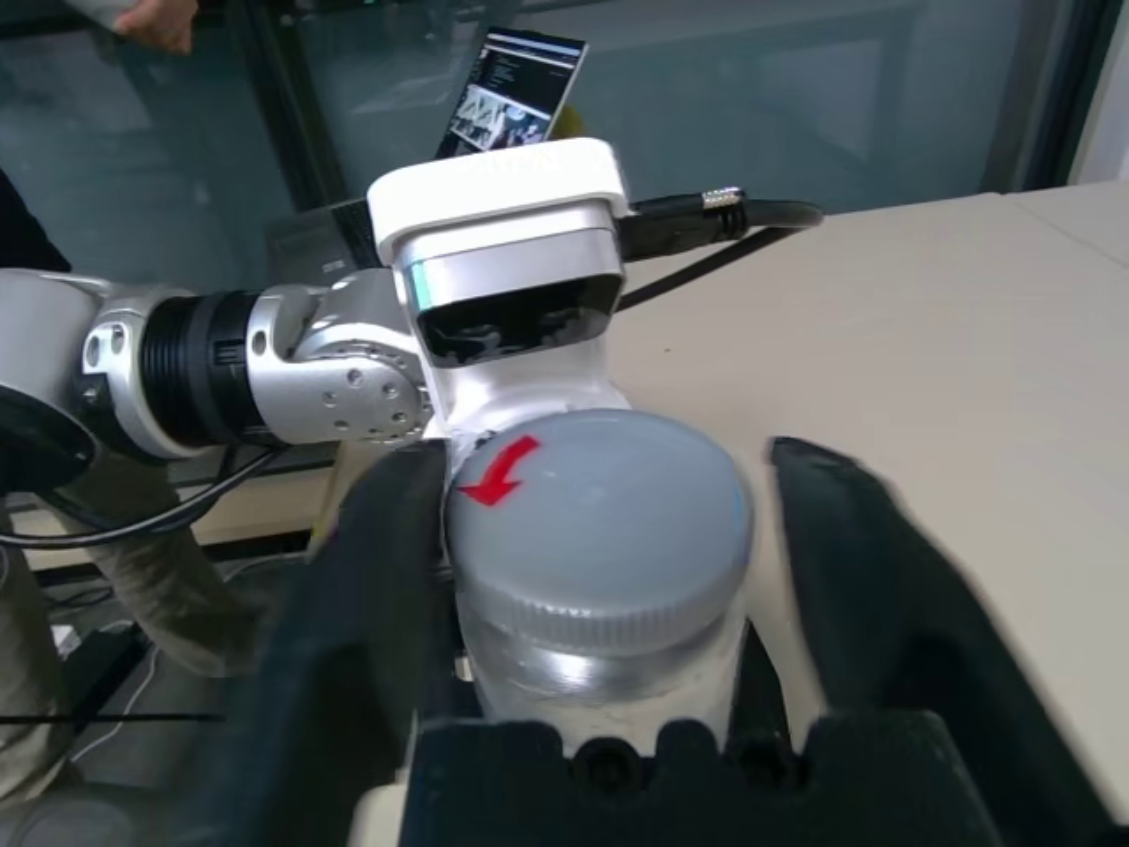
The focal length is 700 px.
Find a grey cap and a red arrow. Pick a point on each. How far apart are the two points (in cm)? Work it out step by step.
Grey cap: at (602, 521), depth ≈ 11.2 cm
Red arrow: at (496, 486), depth ≈ 12.0 cm
Offset across the image ≈ 1.8 cm
Depth offset = 12.0 - 11.2 = 0.8 cm
Distance = √(offset across the image² + depth offset²) = √(1.8² + 0.8²) = 2.0 cm
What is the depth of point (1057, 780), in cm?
6.4
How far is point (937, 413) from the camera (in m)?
0.416
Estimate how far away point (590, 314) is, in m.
0.153
